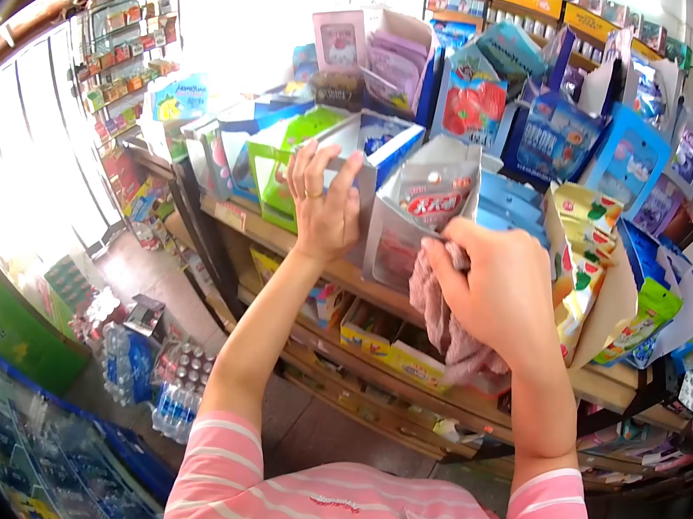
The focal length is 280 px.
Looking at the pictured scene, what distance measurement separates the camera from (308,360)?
36.33 inches

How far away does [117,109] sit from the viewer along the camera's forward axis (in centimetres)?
139.2

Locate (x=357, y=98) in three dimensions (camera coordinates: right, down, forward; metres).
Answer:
(0.015, -0.269, 0.416)

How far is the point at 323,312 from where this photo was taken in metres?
0.590

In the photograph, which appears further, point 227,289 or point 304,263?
point 227,289

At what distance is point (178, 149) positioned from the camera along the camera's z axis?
441 millimetres

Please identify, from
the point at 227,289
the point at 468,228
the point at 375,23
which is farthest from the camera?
the point at 227,289

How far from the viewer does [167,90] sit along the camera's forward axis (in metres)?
0.364

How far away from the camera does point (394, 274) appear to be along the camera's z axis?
0.315 meters

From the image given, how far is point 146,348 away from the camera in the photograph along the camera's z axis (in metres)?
1.150

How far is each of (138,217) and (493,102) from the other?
0.929 meters

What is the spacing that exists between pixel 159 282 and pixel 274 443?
140.1cm

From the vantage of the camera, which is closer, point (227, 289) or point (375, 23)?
point (375, 23)

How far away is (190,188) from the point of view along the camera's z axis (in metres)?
0.490

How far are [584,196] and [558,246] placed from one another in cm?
9.7

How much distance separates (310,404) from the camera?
1260 mm

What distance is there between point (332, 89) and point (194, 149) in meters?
0.273

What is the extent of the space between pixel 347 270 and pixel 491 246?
0.254 m

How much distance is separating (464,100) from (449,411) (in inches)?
25.34

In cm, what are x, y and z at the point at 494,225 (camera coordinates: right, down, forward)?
(16.2, -3.7, 27.7)

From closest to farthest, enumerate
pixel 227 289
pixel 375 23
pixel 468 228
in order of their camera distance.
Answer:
1. pixel 468 228
2. pixel 375 23
3. pixel 227 289

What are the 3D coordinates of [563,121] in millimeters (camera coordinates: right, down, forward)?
(262, -169, 235)
